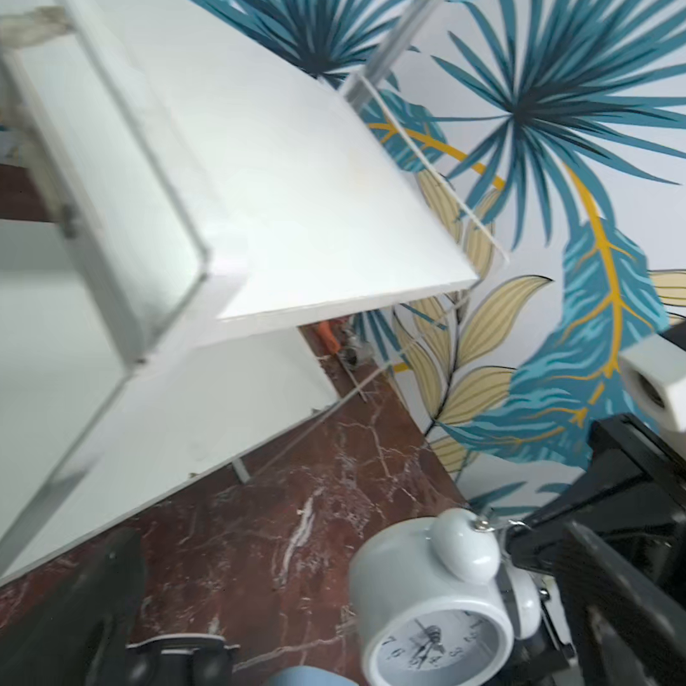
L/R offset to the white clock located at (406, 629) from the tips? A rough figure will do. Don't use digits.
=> Thirty-one millimetres to the right.
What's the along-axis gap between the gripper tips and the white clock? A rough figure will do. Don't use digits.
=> Sixty-seven millimetres.
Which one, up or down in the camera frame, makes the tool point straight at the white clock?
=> Down.
